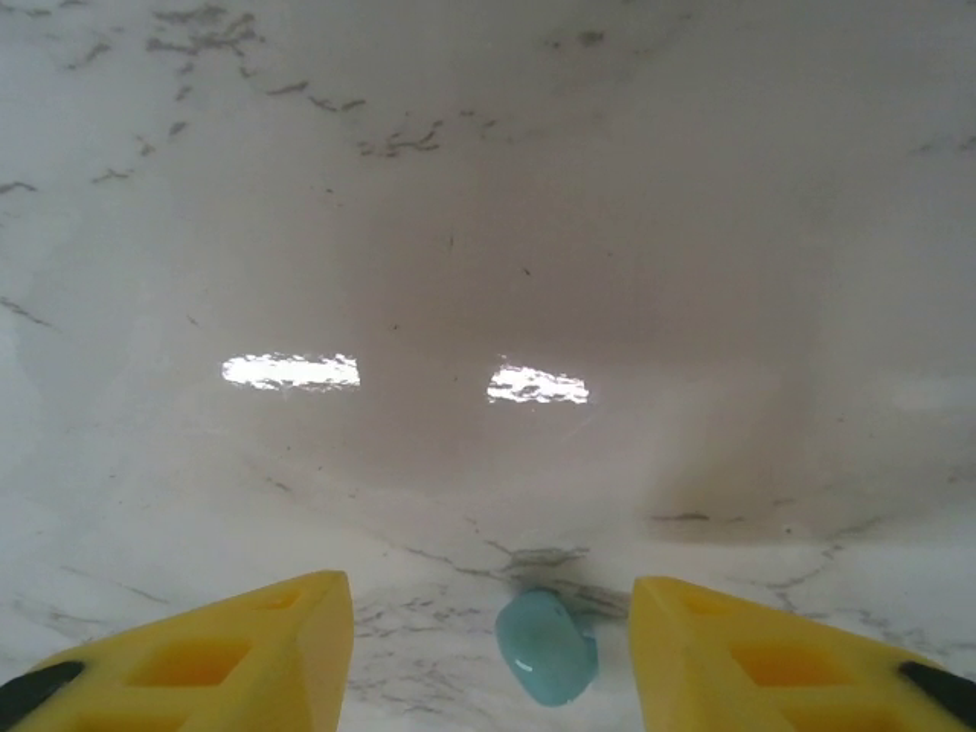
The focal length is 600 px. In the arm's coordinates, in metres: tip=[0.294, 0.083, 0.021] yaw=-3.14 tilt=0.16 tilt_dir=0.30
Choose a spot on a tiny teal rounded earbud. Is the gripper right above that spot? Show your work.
Tiny teal rounded earbud: at (545, 651)
Spot straight below the gripper: (503, 534)
Offset right in the picture ≈ 0.008 m
Offset up in the picture ≈ -0.018 m
Picture right, in the arm's axes = (cos(yaw), sin(yaw)) = (cos(-3.14), sin(-3.14)) = (-1.000, -0.002)
Picture up, in the arm's axes = (-sin(yaw), cos(yaw)) = (0.002, -1.000)
Move = offset right × picture right + offset up × picture up = 0.008 × (-1.000, -0.002) + (-0.018) × (0.002, -1.000) = (-0.008, 0.018) m
Target = tip + move = (0.294, 0.083) + (-0.008, 0.018) = (0.286, 0.101) m
Length of the move = √((-0.008)² + 0.018²) = 0.01970 m
Lined up (within 0.02 m)? 0.01970 < 0.02, so yes
